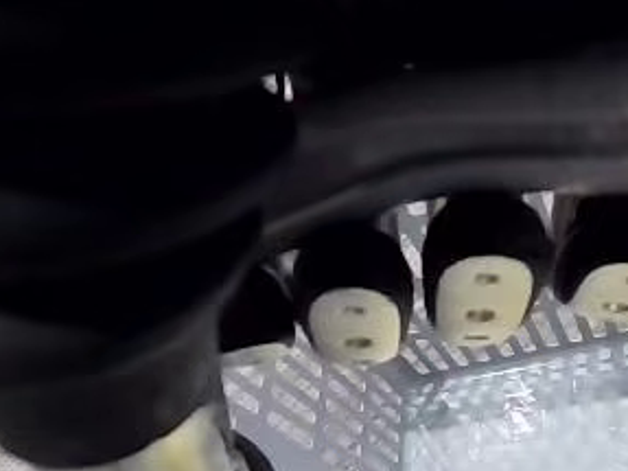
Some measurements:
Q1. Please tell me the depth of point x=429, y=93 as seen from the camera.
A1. 7.9 cm

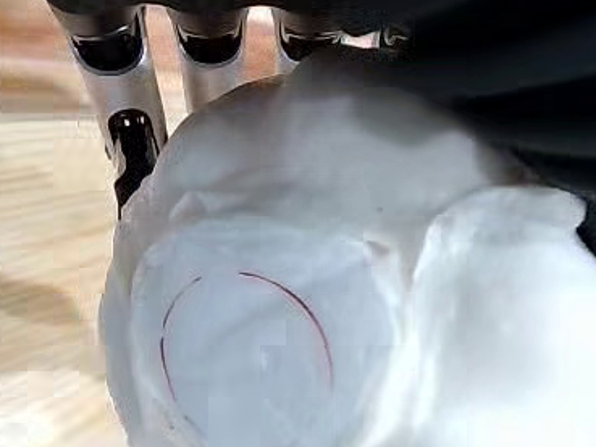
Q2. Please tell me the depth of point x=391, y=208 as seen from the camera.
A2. 6.6 cm

